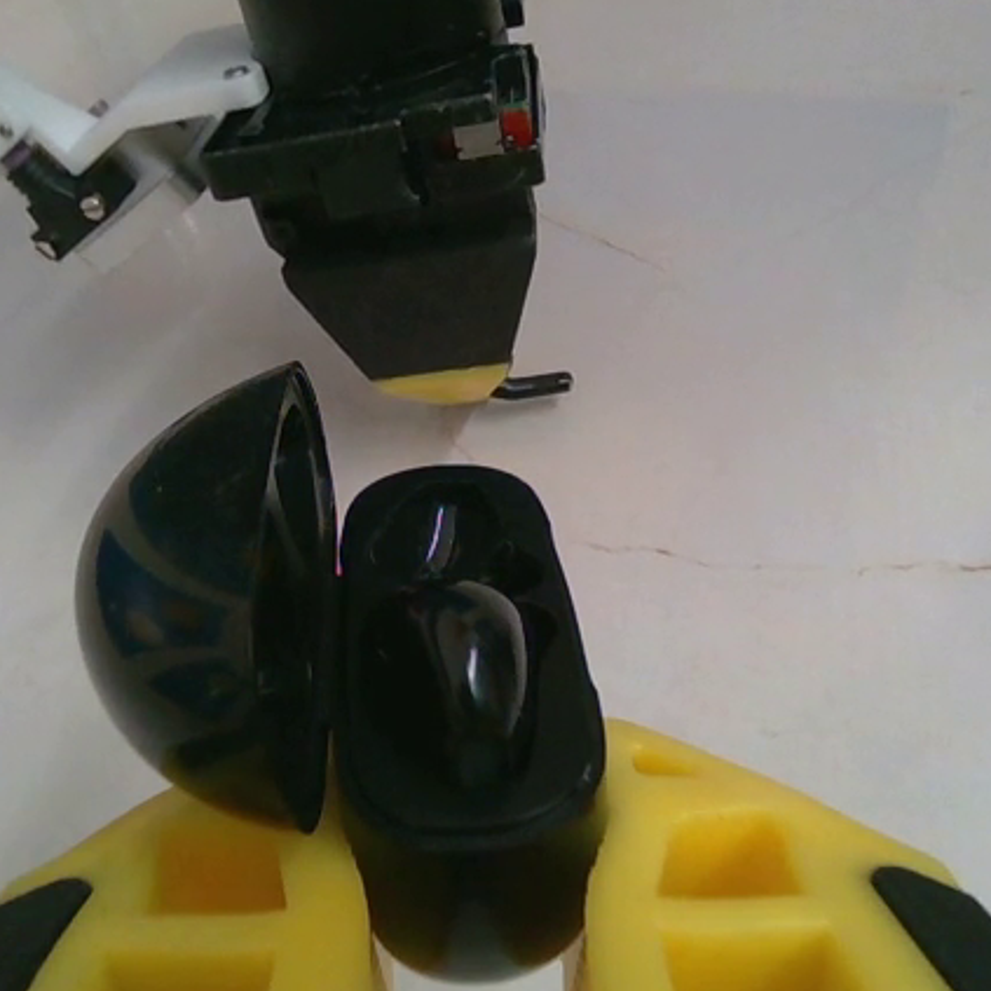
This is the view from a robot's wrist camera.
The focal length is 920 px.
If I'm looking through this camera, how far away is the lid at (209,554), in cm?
Roughly 7.2 cm
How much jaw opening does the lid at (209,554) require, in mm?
Roughly 22 mm
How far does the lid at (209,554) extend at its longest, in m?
Roughly 0.035 m
